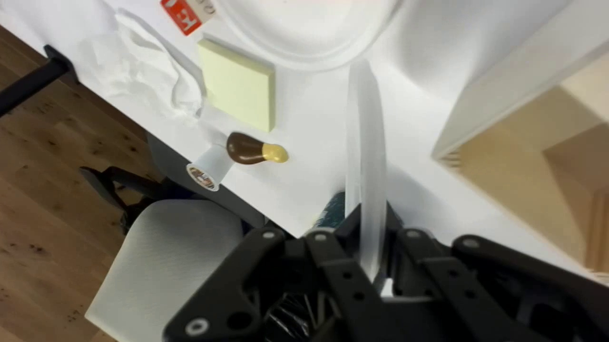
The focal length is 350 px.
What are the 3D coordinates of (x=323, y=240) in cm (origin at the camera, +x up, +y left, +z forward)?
(-2.3, -0.6, 12.2)

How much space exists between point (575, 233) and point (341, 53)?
0.589 ft

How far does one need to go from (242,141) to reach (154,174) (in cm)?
184.0

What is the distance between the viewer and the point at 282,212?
53.4 centimetres

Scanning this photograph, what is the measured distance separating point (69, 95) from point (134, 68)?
82.29 inches

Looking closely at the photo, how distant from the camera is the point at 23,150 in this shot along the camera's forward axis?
1.888 meters

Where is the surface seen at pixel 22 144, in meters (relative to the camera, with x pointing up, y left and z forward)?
(0.162, 1.551, 1.896)

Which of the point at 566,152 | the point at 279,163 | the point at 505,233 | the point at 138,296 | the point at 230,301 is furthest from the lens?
the point at 138,296

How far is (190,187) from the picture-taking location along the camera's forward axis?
137.5 centimetres

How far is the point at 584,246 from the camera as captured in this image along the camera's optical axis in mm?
203

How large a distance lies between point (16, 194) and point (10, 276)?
415 mm

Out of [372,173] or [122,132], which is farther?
[122,132]

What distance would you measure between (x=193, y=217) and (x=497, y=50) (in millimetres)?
1318

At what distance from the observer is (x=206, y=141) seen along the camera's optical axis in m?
0.470

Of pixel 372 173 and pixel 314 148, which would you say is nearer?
pixel 372 173

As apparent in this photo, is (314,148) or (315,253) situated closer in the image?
(315,253)

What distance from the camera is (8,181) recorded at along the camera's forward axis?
1.820 m

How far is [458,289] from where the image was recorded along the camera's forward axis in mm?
91

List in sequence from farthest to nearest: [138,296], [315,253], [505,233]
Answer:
[138,296], [505,233], [315,253]

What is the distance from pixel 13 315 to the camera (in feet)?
5.526

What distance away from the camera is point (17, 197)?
181.4cm

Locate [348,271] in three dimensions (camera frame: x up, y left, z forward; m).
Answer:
(-0.028, -0.012, 0.099)
